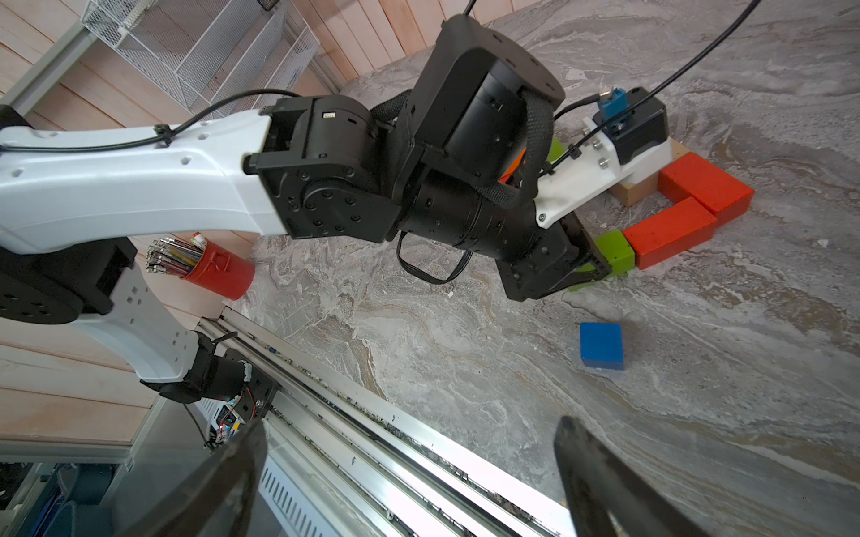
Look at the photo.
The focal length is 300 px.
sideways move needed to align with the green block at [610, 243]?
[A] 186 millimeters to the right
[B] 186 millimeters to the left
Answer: [A]
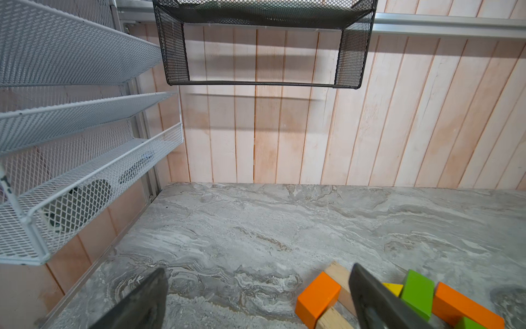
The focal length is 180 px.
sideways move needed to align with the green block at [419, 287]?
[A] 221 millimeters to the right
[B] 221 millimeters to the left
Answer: [A]
